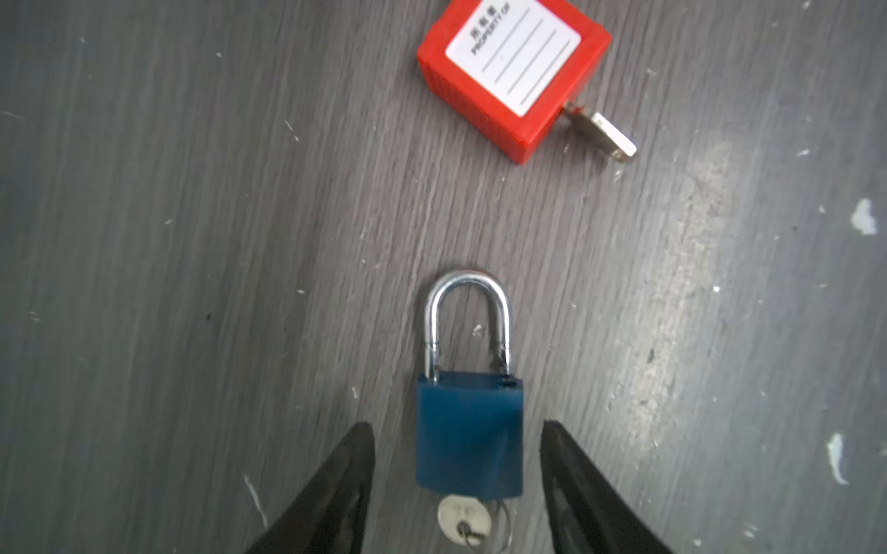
(1) Which is it in the photo: is the blue padlock at (469,406) up or down from the steel shackle at (466,275)?
(a) down
(b) up
Solution: (a) down
(2) Would you say the blue padlock at (469,406) is wider than 2 cm?
(a) Yes
(b) No
Solution: (a) Yes
